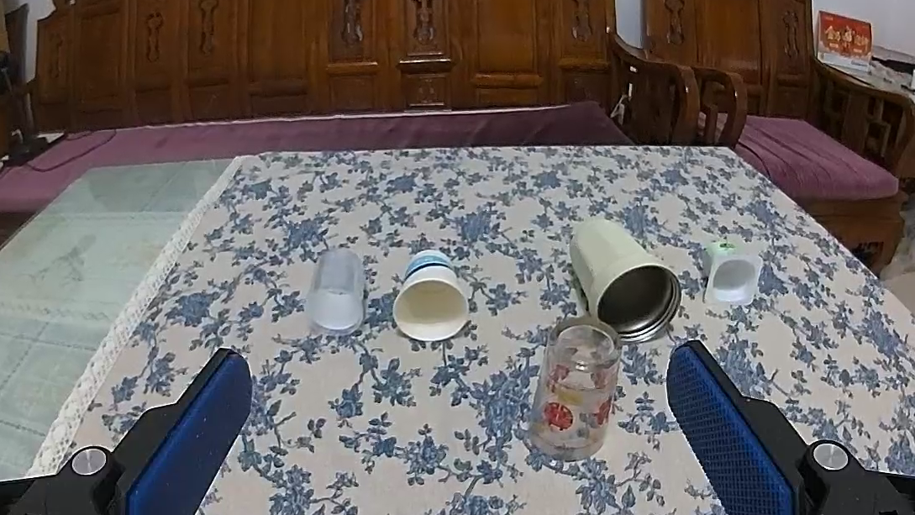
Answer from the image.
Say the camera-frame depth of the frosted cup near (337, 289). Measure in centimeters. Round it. about 49cm
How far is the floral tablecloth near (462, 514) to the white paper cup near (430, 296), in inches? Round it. about 8in
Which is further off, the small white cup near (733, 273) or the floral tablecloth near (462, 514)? the small white cup
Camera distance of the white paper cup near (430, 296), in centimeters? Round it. about 49cm
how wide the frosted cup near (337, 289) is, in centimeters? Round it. about 6cm
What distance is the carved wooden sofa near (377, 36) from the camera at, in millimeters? about 1512mm
